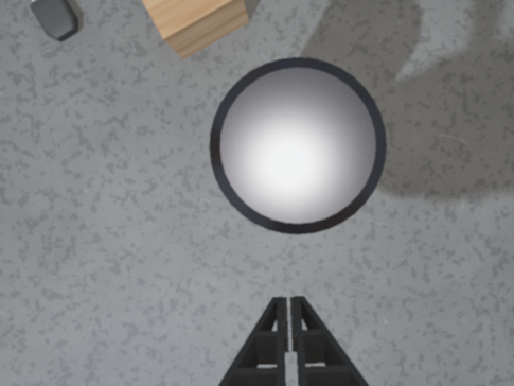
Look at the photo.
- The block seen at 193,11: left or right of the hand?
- Left!
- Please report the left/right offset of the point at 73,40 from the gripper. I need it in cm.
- Approximately 12.9cm left.
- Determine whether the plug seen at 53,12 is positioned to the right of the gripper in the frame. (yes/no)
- no
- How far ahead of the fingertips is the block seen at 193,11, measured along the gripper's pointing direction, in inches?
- 4.5in ahead.
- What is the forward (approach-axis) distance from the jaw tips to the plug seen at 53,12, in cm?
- 15.1cm.
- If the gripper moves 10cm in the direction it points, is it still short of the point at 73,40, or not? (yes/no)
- yes
